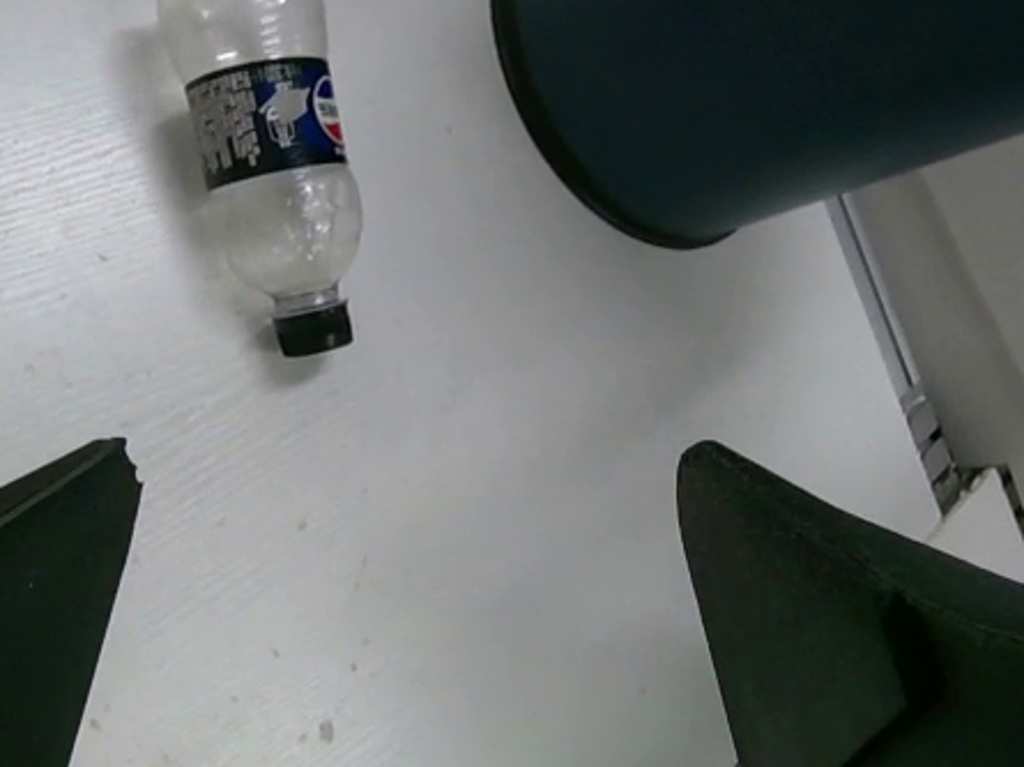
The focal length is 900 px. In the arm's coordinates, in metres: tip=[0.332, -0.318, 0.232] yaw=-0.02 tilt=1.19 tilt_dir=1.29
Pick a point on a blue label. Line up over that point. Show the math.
Blue label: pixel (265, 116)
Going straight down, the gripper lands at: (100, 519)
Error right in the picture ≈ 0.034 m
Error up in the picture ≈ 0.144 m
Picture right, in the arm's axes = (cos(yaw), sin(yaw)) = (cos(-0.02), sin(-0.02)) = (1.000, -0.020)
Picture up, in the arm's axes = (-sin(yaw), cos(yaw)) = (0.020, 1.000)
Move = error right * picture right + error up * picture up = 0.034 * (1.000, -0.020) + 0.144 * (0.020, 1.000) = (0.037, 0.143) m
Target = tip + move = (0.332, -0.318) + (0.037, 0.143) = (0.369, -0.175) m
Distance to move = sqrt(0.037^2 + 0.143^2) = 0.148 m
Lined up before the move (within 0.02 m)? 0.148 >= 0.02, so no
